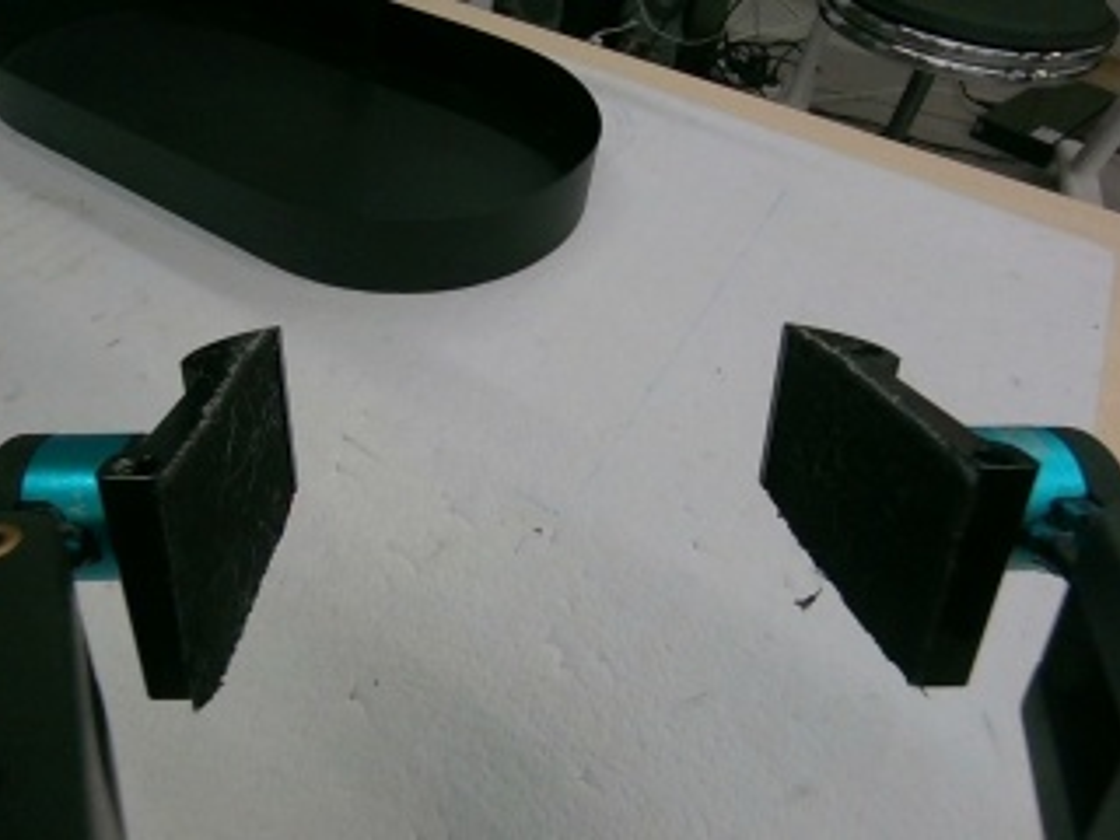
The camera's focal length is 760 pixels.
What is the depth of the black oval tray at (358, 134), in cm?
30.5
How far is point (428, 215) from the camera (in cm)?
29.4
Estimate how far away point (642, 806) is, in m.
0.156
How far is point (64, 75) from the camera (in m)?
0.354
